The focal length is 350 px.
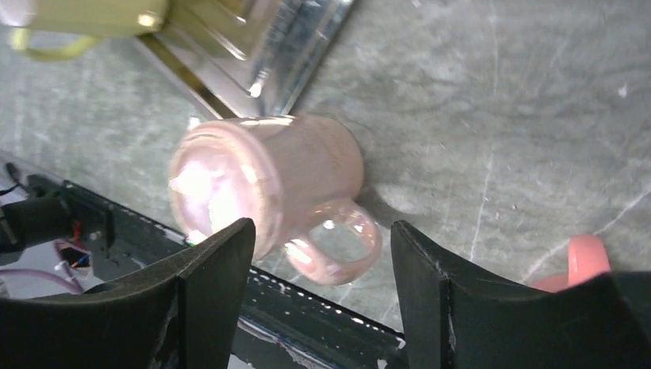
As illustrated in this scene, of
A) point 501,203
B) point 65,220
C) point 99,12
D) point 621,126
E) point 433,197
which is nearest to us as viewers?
point 621,126

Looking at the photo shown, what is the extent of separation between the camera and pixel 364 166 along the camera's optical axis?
273 millimetres

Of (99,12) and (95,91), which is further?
(95,91)

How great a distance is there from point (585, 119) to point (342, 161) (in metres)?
0.151

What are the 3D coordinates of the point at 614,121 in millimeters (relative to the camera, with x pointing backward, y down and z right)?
(-191, -36, 167)

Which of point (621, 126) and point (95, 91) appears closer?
point (621, 126)

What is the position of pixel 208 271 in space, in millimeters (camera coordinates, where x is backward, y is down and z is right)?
(-98, 25, -33)

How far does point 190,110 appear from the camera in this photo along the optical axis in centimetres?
35.4

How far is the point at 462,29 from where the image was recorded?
220 mm

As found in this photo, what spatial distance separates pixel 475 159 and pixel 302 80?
147 millimetres

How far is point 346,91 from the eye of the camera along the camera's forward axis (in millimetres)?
268

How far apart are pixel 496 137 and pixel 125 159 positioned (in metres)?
0.409

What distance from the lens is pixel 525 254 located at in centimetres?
22.9

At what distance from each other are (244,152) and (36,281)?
0.669m

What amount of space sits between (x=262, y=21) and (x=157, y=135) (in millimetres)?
184

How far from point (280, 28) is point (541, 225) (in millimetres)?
245

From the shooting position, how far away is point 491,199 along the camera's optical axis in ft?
0.762

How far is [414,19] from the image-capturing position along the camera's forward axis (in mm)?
233

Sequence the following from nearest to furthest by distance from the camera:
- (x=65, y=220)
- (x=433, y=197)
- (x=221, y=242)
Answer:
(x=221, y=242) → (x=433, y=197) → (x=65, y=220)

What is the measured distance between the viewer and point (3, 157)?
22.93 inches

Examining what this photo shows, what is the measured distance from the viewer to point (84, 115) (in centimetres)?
44.7

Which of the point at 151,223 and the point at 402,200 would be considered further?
the point at 151,223

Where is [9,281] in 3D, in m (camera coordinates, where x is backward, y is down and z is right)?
(-0.682, 0.187, -0.614)
